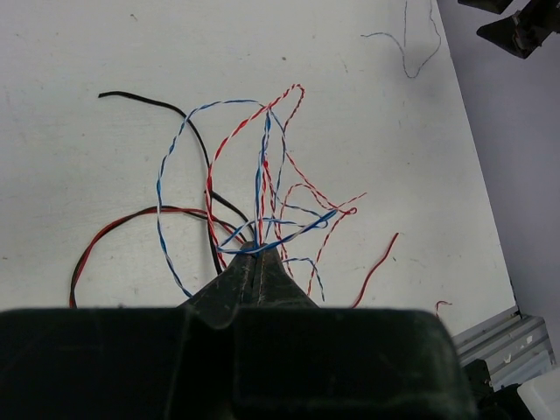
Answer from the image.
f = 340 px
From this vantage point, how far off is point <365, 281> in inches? 20.0 inches
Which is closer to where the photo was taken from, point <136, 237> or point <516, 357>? point <136, 237>
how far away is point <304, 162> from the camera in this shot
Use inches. 19.4 inches
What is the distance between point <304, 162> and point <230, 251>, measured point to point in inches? 6.6 inches
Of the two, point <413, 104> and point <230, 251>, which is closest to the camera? point <230, 251>
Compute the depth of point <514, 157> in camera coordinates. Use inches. 25.4 inches
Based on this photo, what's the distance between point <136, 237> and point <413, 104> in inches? 20.1 inches
